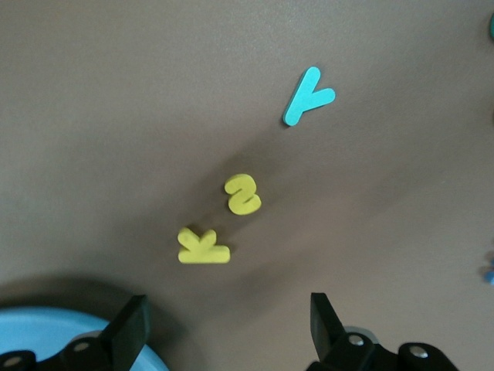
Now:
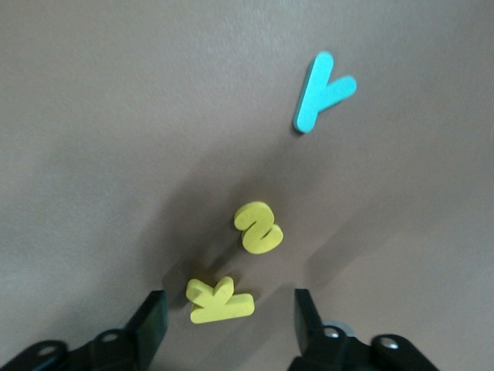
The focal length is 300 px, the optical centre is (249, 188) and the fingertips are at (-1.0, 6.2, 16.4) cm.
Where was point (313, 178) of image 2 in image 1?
[292, 163]
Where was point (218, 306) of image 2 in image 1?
[202, 251]
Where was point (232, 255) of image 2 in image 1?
[219, 212]
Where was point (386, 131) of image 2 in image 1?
[353, 135]
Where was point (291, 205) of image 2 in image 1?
[272, 180]
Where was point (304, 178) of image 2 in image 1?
[284, 161]
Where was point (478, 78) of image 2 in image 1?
[430, 107]
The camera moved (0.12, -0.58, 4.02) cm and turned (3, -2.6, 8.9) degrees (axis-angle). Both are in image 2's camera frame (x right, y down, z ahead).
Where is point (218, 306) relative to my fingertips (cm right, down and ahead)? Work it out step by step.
In image 1: (202, 251)
Lens distortion: small
Without the rotation = (202, 251) rotated by (-3, 2.6, -8.9) degrees = (227, 273)
Shift in y = 273 - 306 = -33 px
Pixels from centre = 273 - 188 = 85 px
Depth = (focal length * move down - pixels from centre * move ahead) / shift = (300 * (-0.58) - 85 * 4.02) / (-33) = (-174 - 341.7) / (-33) = -515.7 / (-33) = 15.6 cm
Right of the camera = (x - centre x) * depth / focal length = (218 - 249) * 15.6 / 300 = -1.6 cm
Down from the camera = (y - centre y) * depth / focal length = (306 - 188) * 15.6 / 300 = 6.1 cm
Offset = (right, down, depth) - fingertips = (-1.6, 6.1, 15.6) - (-1.0, 6.2, 16.4) = (-0.6, -0.1, -0.8) cm
Would the fingertips close on that exact spot? yes
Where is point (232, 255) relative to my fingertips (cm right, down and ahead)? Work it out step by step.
In image 1: (219, 212)
Lens distortion: small
Without the rotation = (219, 212) rotated by (-3, 2.6, -8.9) degrees = (238, 231)
Shift in y = 231 - 255 = -24 px
Pixels from centre = 231 - 188 = 43 px
Depth = (focal length * move down - pixels from centre * move ahead) / shift = (300 * (-0.58) - 43 * 4.02) / (-24) = (-174 - 172.86) / (-24) = -346.86 / (-24) = 14.5 cm
Right of the camera = (x - centre x) * depth / focal length = (232 - 249) * 14.5 / 300 = -0.8 cm
Down from the camera = (y - centre y) * depth / focal length = (255 - 188) * 14.5 / 300 = 3.2 cm
Offset = (right, down, depth) - fingertips = (-0.8, 3.2, 14.5) - (-1.0, 6.2, 16.4) = (0.2, -3.0, -1.9) cm
Would the fingertips close on that exact spot? no
